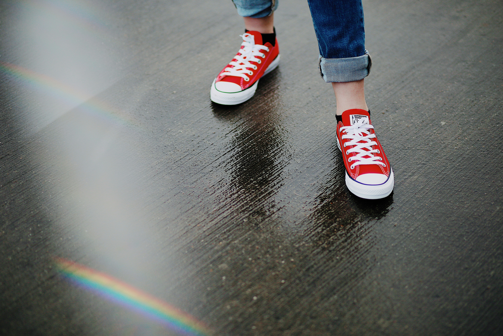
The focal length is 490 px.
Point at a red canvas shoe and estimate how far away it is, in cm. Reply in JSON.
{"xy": [363, 156], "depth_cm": 105.1}
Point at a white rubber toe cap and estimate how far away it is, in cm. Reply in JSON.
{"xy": [371, 179], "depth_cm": 100.2}
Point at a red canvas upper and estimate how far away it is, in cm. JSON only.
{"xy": [360, 168], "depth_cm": 102.4}
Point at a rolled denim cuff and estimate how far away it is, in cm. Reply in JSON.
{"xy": [345, 68], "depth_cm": 104.0}
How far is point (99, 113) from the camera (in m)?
1.261
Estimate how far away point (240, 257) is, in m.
0.915
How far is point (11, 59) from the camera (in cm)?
145.8
